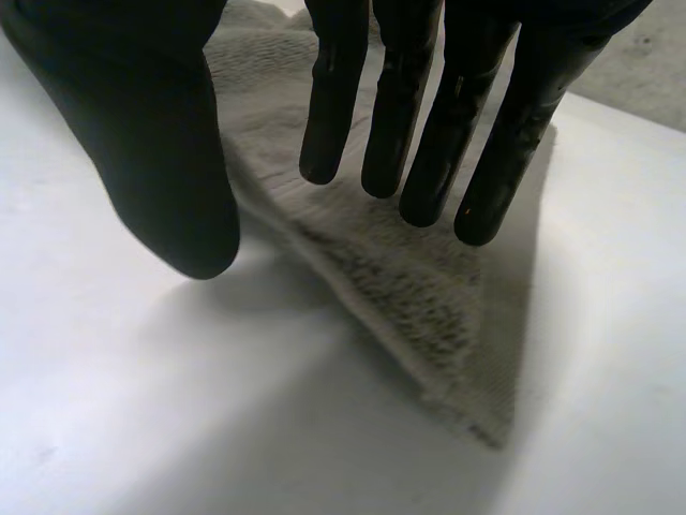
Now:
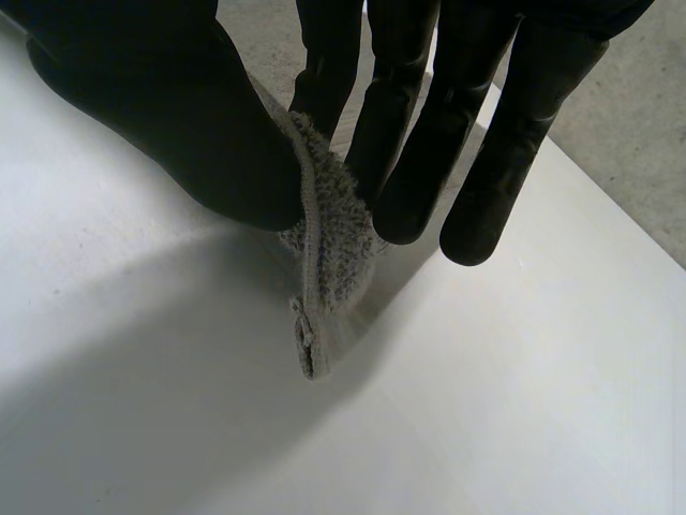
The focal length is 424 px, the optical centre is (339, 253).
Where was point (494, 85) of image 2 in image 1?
[592, 101]
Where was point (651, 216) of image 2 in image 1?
out of view
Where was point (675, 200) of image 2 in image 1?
out of view
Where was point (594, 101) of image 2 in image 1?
out of view
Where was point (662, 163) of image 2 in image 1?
out of view
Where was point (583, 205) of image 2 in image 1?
out of view
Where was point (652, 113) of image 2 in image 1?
out of view
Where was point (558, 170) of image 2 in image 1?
out of view
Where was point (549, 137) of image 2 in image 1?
[685, 133]
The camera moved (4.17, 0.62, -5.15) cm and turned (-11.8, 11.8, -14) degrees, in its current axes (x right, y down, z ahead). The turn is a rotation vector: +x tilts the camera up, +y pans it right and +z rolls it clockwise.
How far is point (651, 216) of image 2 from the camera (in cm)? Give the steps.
In image 1: out of view, so can't triangulate
Estimated depth ≈ 55.3 cm
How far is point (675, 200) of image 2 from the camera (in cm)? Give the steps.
In image 1: out of view, so can't triangulate
Estimated depth ≈ 53.3 cm
